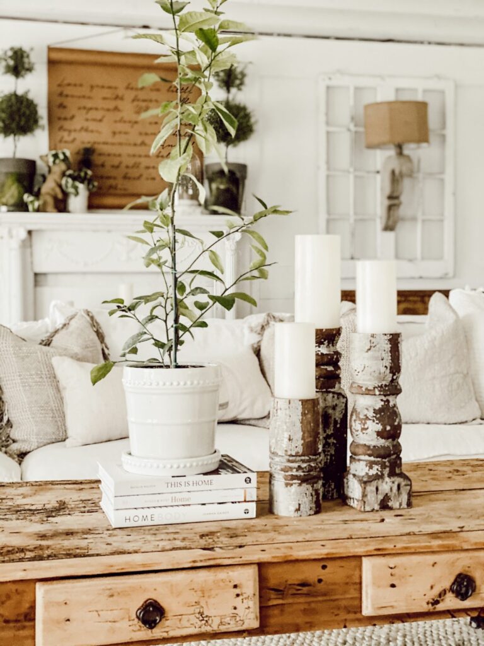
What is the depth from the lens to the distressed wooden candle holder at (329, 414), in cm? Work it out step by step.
Edges: (327, 328), (338, 498)
Actual size across the view: about 31.3 cm
Apparent size = sqrt((338 - 327)^2 + (498 - 328)^2) = 170 px
Focal length: about 780 px
Depth = focal length * actual size / apparent size = 780 * 31.3 / 170 = 143.6 cm
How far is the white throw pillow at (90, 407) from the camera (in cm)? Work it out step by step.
Edges: (69, 358), (69, 447)
Actual size across the view: about 26.6 cm
Apparent size = 447 - 358 = 89 px
Depth = focal length * actual size / apparent size = 780 * 26.6 / 89 = 233.1 cm
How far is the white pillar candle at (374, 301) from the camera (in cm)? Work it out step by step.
Edges: (375, 259), (376, 334)
Actual size across the view: about 12.9 cm
Apparent size = sqrt((376 - 375)^2 + (334 - 259)^2) = 75 px
Depth = focal length * actual size / apparent size = 780 * 12.9 / 75 = 134.2 cm
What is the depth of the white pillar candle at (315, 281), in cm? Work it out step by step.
Edges: (317, 235), (317, 329)
Actual size across the view: about 16.9 cm
Apparent size = 329 - 235 = 94 px
Depth = focal length * actual size / apparent size = 780 * 16.9 / 94 = 140.2 cm
